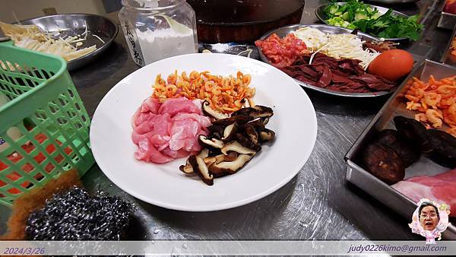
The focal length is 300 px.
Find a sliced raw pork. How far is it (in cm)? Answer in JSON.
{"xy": [168, 129], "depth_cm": 31.0}
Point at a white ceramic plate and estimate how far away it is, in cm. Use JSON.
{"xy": [169, 175], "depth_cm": 27.9}
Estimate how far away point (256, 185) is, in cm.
25.9
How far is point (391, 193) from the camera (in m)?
0.263
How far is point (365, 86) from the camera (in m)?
0.389
